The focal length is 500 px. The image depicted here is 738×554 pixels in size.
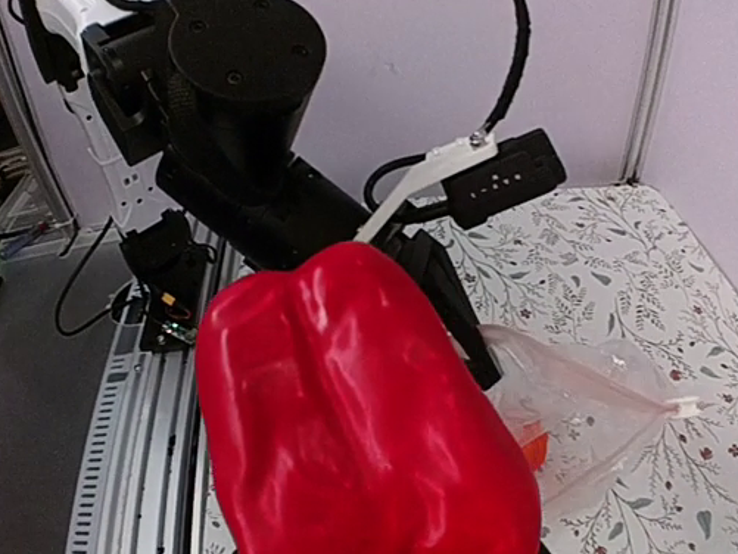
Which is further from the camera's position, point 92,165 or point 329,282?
point 92,165

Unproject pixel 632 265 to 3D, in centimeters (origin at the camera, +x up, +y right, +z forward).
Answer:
(1.8, 37.1, 64.2)

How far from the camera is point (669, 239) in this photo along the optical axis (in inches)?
26.66

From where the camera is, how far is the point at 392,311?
0.311 ft

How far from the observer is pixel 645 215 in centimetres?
72.3

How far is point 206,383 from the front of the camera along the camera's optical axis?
0.089m

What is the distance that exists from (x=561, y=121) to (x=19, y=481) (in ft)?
3.083

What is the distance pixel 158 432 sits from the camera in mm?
506

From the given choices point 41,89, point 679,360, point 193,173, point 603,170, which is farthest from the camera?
point 603,170

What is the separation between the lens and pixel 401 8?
0.634m

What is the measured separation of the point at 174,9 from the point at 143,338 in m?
0.523

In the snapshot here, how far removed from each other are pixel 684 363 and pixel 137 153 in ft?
1.939

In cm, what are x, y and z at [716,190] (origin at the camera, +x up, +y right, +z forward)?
(13.3, 51.3, 61.4)

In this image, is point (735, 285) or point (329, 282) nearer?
point (329, 282)

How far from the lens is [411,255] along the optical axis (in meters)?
0.228

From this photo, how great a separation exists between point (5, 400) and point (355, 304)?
2.253ft

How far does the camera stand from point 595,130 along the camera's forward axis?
78.6 cm
